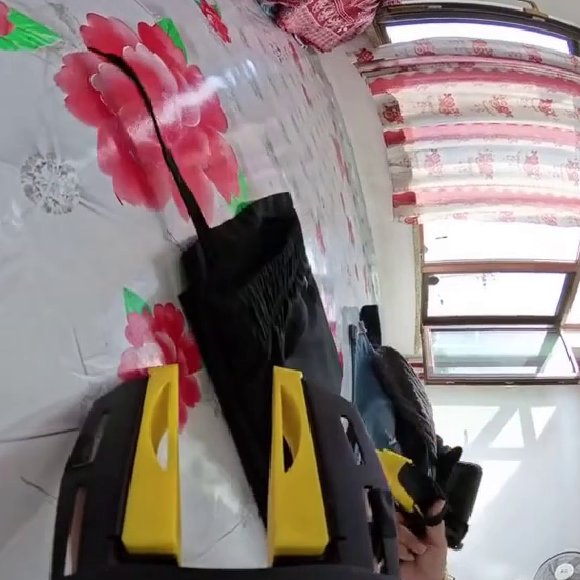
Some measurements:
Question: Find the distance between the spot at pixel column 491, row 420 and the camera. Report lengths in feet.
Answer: The camera is 7.5 ft from the spot at pixel column 491, row 420.

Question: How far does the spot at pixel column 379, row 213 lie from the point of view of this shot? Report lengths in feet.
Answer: About 6.6 ft from the camera.

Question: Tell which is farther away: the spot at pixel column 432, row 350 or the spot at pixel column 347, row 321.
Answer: The spot at pixel column 432, row 350 is farther.

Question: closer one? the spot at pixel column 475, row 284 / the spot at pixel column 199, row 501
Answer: It's the spot at pixel column 199, row 501.

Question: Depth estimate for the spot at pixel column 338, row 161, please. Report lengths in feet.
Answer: The depth is 4.5 ft.

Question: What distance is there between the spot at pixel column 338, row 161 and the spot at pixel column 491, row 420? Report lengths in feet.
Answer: approx 8.4 ft

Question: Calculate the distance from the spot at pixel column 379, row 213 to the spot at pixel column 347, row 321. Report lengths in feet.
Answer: About 4.3 ft.

